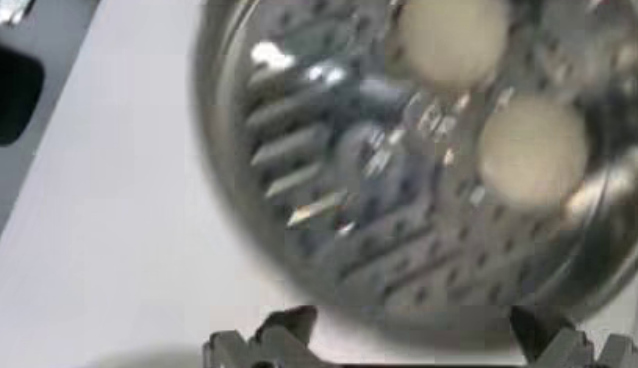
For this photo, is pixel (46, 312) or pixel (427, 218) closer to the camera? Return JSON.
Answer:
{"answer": "pixel (427, 218)"}
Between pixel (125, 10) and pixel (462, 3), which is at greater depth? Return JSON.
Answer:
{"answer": "pixel (125, 10)"}
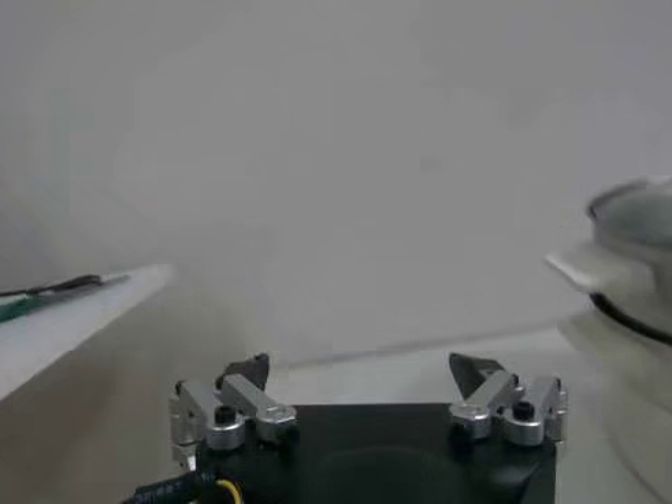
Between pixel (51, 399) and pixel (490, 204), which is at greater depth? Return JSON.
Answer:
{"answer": "pixel (51, 399)"}
